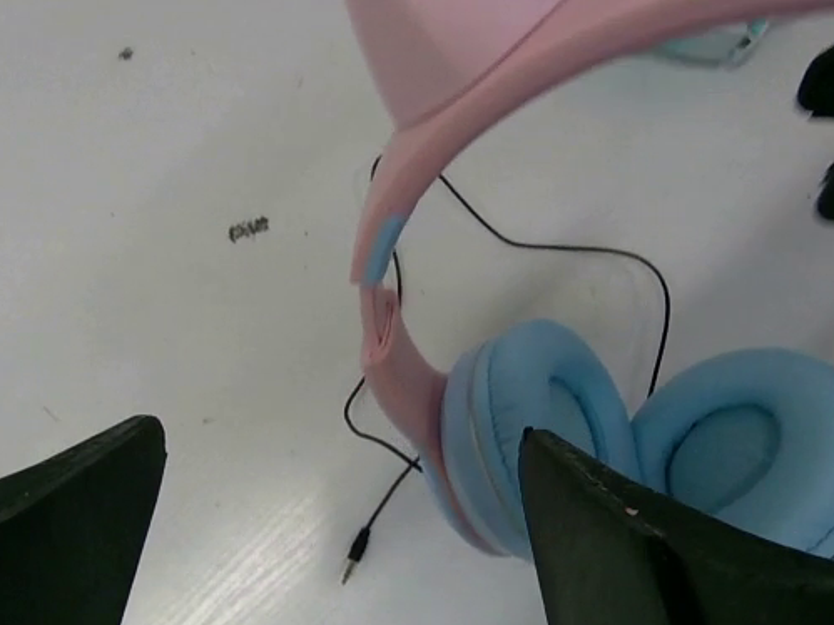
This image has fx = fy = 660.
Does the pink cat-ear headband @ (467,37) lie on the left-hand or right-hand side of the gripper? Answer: right
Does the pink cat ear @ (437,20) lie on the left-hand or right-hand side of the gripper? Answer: right
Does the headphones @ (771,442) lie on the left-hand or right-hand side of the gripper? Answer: right
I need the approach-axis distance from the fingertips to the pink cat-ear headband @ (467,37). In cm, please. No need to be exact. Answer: 4
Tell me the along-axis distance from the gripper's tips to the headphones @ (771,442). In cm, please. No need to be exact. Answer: 3
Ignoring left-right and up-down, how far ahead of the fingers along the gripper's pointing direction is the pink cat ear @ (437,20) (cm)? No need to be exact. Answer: 4
